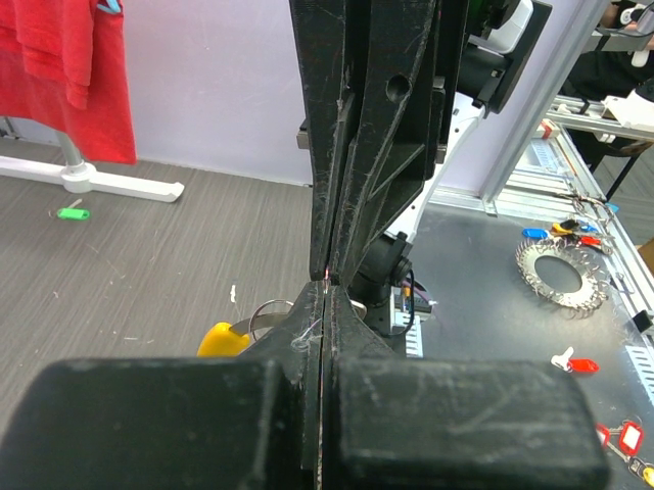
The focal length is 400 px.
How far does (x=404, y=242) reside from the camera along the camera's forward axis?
0.51 meters

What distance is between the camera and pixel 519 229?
0.79 metres

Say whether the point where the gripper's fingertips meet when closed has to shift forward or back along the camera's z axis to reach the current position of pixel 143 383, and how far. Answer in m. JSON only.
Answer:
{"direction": "back", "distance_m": 0.115}

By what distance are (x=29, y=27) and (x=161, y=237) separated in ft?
1.05

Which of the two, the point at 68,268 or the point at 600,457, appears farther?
the point at 68,268

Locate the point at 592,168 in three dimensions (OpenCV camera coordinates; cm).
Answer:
(85.8, -25.2, 128.3)

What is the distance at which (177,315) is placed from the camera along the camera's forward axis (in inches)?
22.25

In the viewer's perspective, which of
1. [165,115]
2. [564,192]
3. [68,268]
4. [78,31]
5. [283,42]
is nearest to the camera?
[78,31]

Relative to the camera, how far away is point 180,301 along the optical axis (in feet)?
1.91

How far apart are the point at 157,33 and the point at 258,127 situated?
0.22m

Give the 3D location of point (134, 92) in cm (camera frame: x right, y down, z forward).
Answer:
(-35.8, -28.7, 73.8)

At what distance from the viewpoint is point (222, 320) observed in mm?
570

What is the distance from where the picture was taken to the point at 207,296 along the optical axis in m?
0.59

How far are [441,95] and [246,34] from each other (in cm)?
59.1

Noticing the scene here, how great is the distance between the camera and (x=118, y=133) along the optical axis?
55.7 cm

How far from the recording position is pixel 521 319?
641mm

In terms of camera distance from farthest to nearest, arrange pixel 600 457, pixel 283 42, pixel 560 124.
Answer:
pixel 560 124 → pixel 283 42 → pixel 600 457

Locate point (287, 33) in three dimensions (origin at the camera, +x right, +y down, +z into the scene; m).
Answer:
(-0.064, -0.348, 0.647)

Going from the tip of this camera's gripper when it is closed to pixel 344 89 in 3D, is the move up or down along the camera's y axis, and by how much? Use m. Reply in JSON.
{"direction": "up", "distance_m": 0.079}

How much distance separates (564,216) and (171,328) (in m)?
0.79

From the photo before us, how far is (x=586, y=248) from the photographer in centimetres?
77.3

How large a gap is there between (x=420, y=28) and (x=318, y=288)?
96 millimetres

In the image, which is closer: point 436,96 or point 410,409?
point 410,409

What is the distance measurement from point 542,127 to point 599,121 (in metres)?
0.22

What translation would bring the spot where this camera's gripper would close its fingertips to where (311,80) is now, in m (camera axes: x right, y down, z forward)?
(-0.004, -0.081, 0.005)

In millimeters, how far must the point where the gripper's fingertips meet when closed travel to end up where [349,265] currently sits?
18

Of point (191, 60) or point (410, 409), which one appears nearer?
point (410, 409)
